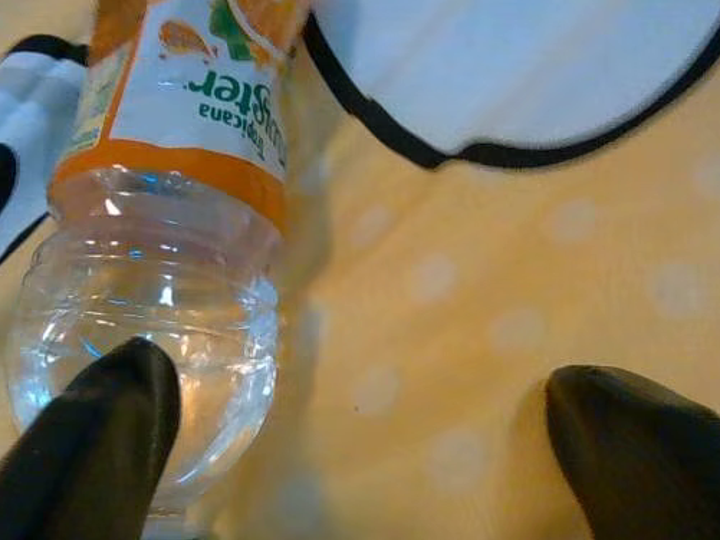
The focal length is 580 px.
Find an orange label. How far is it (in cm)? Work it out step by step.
Pixel: (177, 96)
Opposite edges: (91, 66), (276, 104)
Span in pixels = √((276 − 91)² + (104 − 66)²) = 189 px
Real span ≈ 4.2 cm
Distance = focal length × real span ÷ span in pixels = 580 × 4.2 ÷ 189 = 12.9 cm
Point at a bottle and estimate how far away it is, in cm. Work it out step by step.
Pixel: (167, 188)
Opposite edges: (18, 303), (278, 325)
Span in pixels = √((278 − 18)² + (325 − 303)²) = 261 px
Real span ≈ 5.2 cm
Distance = focal length × real span ÷ span in pixels = 580 × 5.2 ÷ 261 = 11.6 cm
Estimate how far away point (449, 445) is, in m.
0.109
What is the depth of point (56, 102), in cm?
16.1
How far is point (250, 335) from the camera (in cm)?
11.9
